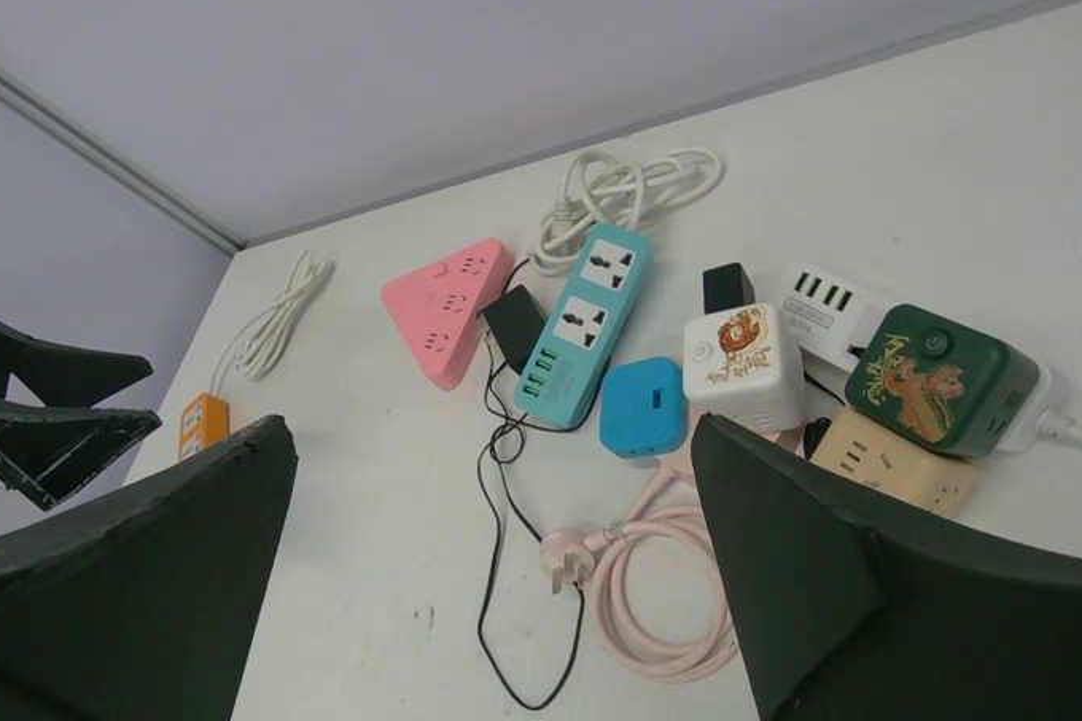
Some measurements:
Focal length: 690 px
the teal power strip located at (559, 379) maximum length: 0.157m.
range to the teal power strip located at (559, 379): 0.513m.
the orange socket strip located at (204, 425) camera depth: 0.805m.
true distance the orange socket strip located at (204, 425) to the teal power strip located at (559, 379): 0.494m.
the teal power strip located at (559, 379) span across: 0.052m.
